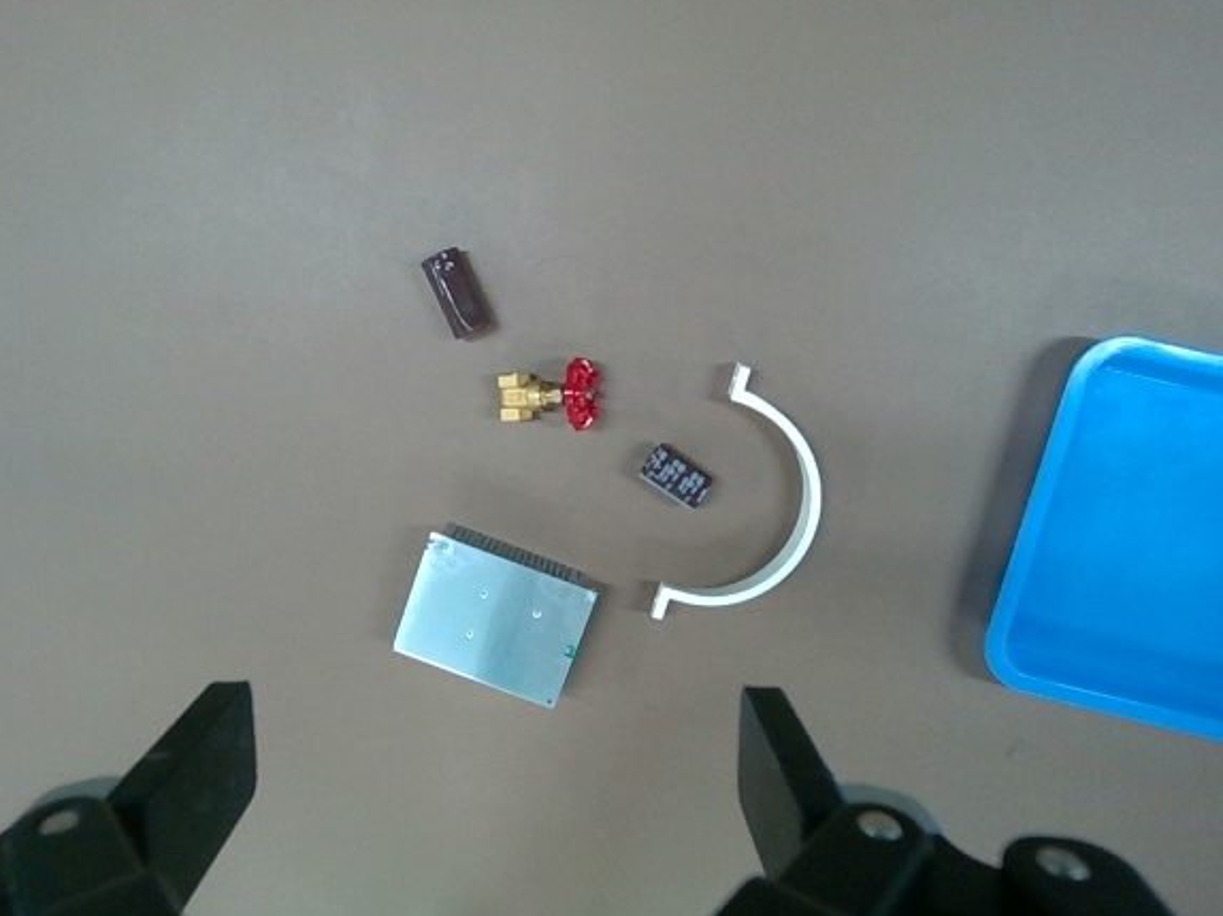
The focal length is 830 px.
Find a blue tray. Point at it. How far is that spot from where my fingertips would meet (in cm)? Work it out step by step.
Where the fingertips would meet: pixel (496, 732), depth ≈ 16.4 cm
Blue tray: pixel (1106, 623), depth ≈ 60.9 cm
Ahead = object depth − fingertip depth = 60.9 − 16.4 = 44.5 cm
Right of the fingertips ≈ 42.6 cm
Down from the fingertips ≈ 8.9 cm
Distance = √(ahead² + right² + down²) = √(44.5² + 42.6² + 8.9²) = 62.2 cm
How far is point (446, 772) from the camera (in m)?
0.67
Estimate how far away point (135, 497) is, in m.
0.66
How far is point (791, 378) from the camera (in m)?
0.61
